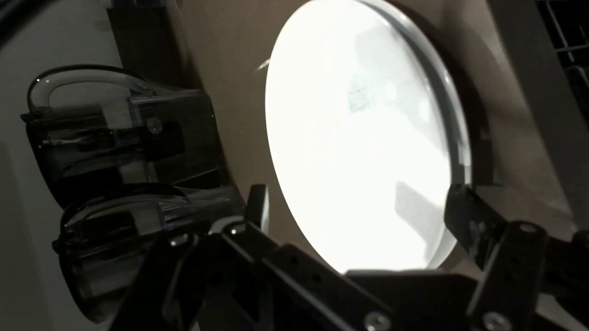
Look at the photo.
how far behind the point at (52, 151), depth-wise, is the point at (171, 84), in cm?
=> 23.5 cm
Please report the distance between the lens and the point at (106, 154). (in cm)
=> 52.6 cm
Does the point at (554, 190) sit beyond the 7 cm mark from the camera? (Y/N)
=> Y
